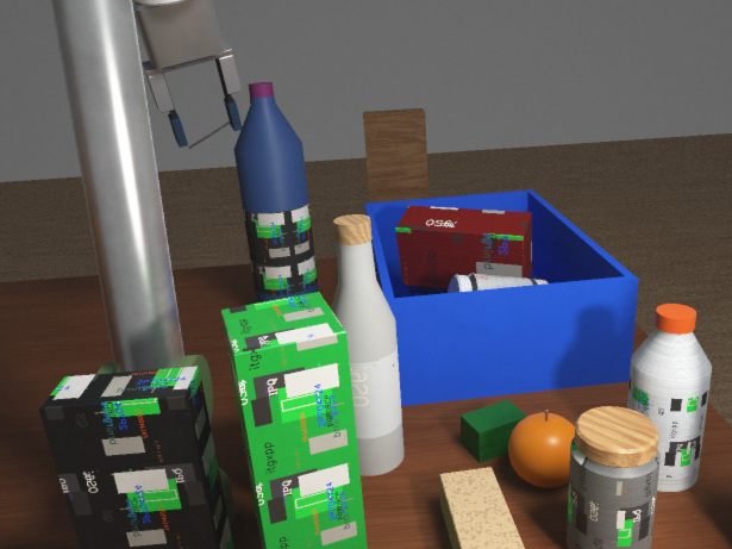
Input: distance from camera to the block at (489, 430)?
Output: 23.6 inches
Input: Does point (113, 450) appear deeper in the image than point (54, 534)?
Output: no
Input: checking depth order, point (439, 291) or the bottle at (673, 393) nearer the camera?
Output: the bottle at (673, 393)
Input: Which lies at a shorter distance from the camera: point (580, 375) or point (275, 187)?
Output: point (580, 375)
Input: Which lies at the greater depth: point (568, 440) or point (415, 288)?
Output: point (415, 288)
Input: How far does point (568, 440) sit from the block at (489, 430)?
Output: 3.1 inches
